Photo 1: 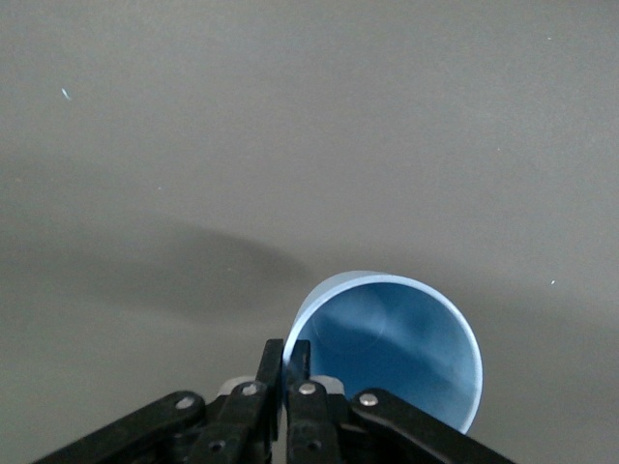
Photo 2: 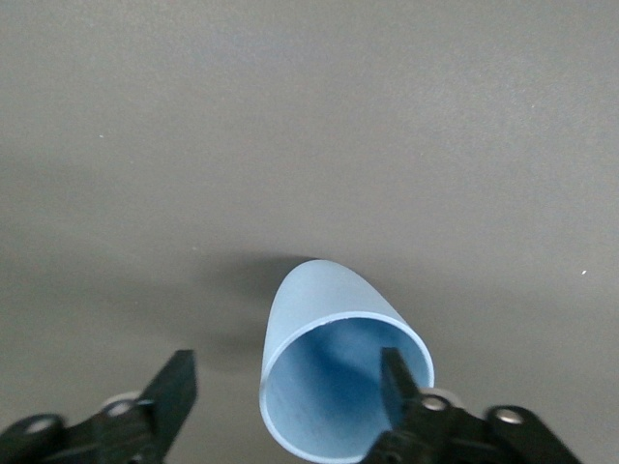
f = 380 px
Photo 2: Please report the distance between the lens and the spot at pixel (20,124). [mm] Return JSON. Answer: {"value_mm": 213}
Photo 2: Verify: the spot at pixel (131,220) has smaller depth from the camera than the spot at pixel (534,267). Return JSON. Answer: {"value": true}
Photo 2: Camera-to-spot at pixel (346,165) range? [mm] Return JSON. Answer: {"value_mm": 243}
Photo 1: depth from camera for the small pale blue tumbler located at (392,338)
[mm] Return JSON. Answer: {"value_mm": 221}
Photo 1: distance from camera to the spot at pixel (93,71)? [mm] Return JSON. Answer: {"value_mm": 269}
